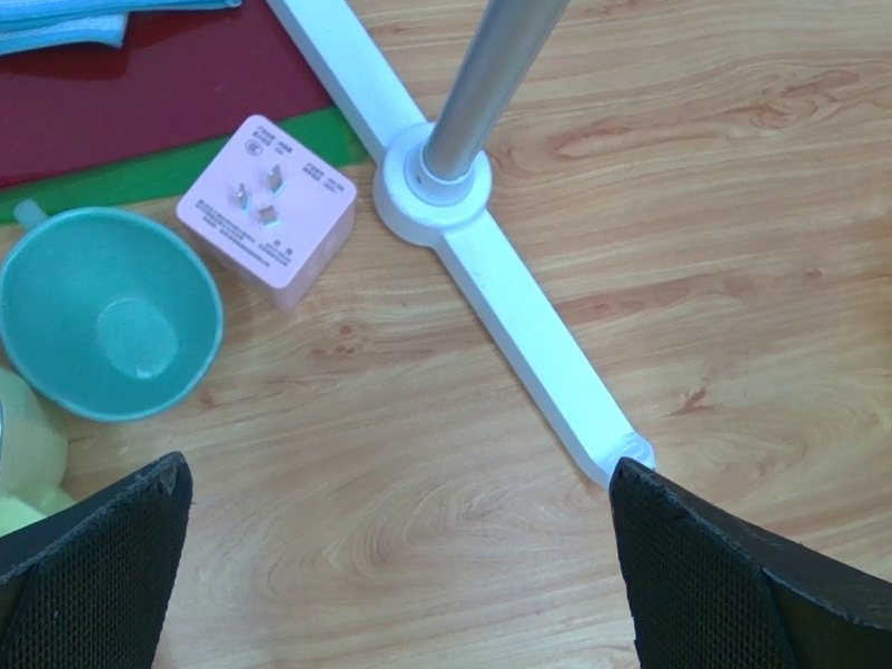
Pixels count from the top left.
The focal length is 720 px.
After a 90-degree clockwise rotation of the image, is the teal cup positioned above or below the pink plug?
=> Above
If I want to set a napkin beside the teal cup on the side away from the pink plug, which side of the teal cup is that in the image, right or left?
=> Left
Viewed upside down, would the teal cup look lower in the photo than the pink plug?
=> No
